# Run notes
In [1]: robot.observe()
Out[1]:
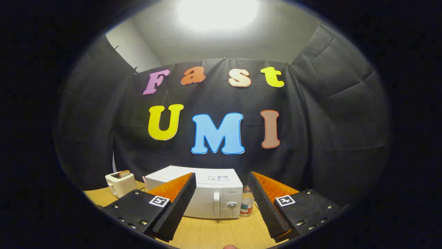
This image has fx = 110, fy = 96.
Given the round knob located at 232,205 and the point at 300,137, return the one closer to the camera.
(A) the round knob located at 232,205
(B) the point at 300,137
(A)
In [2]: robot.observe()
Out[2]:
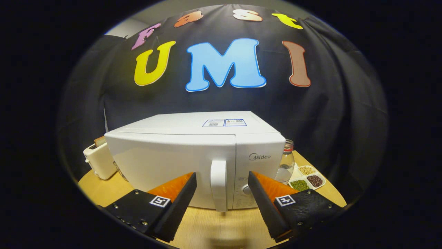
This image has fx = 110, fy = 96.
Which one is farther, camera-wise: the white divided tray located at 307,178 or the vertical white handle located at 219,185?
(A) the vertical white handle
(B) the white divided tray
(B)
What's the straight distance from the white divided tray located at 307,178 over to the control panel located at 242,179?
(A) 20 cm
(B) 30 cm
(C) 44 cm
(B)
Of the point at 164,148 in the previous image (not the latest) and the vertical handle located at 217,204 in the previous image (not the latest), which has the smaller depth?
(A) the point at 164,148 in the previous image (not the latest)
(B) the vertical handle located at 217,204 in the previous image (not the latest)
(B)
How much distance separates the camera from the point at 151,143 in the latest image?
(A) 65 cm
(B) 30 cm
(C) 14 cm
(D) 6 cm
(C)
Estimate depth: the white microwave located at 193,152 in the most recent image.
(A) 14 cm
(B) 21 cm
(A)
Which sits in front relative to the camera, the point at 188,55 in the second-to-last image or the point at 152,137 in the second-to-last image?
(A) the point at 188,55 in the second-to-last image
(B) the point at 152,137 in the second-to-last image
(B)
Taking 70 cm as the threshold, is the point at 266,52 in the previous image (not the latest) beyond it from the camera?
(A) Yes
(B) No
(A)
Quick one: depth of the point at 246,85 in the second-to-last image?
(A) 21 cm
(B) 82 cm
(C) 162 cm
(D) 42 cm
(B)
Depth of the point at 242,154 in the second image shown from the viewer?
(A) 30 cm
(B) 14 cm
(B)
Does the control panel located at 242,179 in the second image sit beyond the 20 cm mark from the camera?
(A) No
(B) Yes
(A)
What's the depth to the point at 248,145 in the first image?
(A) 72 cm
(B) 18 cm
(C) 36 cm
(A)
